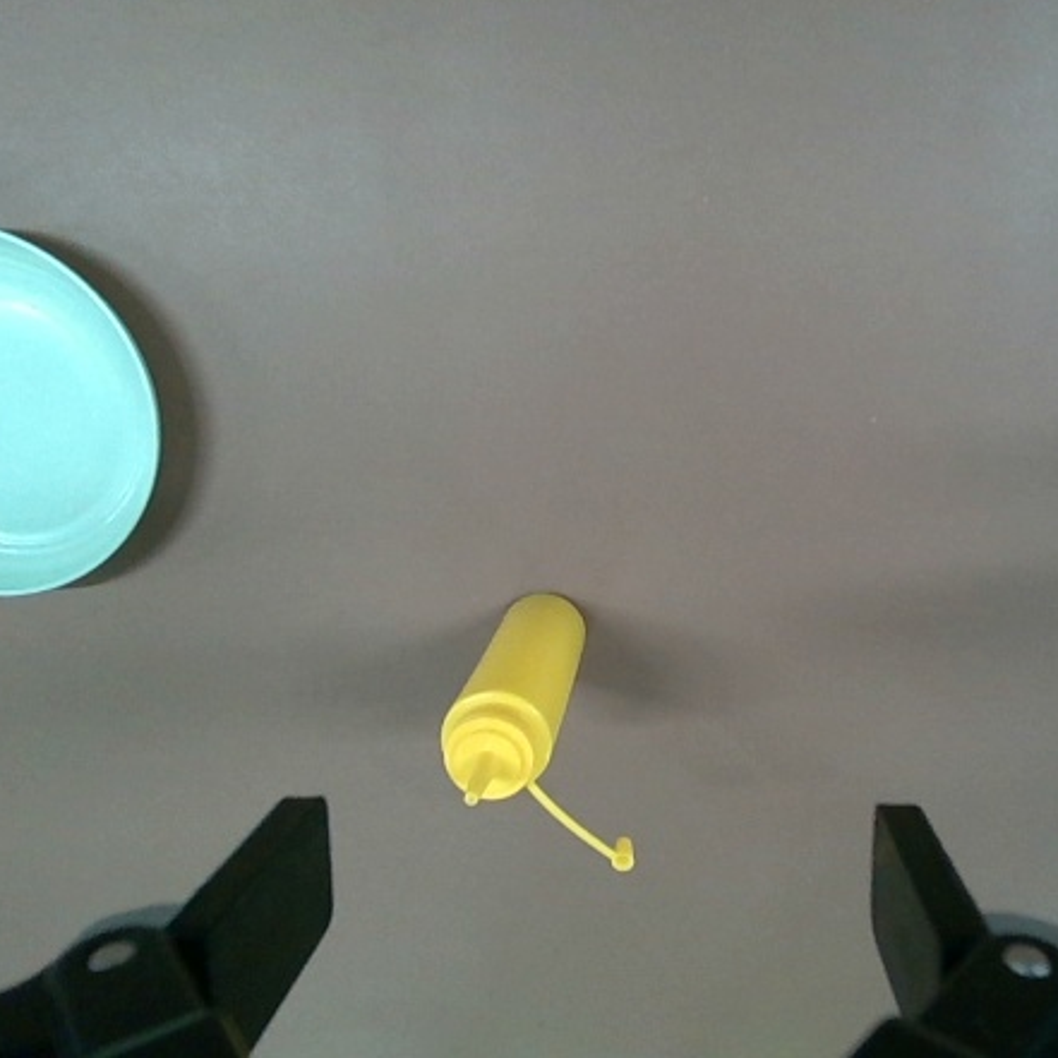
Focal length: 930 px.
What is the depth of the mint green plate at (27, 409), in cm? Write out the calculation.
Real span ≈ 18.7 cm
Endpoints: (27, 243), (27, 591)
Span in the image = 591 - 243 = 348 px
Depth = focal length × real span / span in the image = 930 × 18.7 / 348 = 50.0 cm
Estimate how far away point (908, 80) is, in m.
0.457
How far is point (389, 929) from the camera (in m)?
0.575
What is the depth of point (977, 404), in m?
0.492
